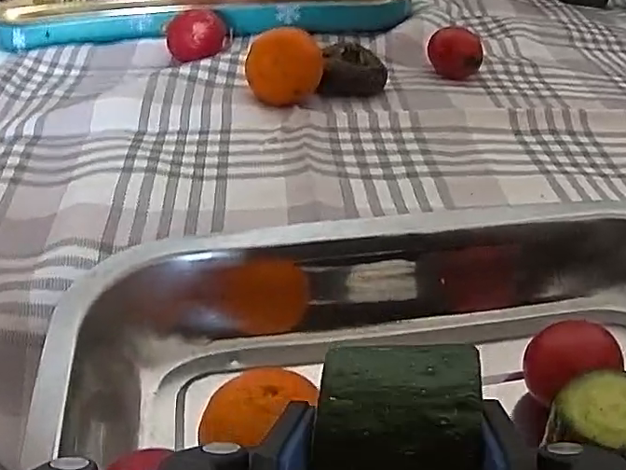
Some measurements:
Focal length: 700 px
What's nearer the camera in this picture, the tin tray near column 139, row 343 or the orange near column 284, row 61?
tin tray

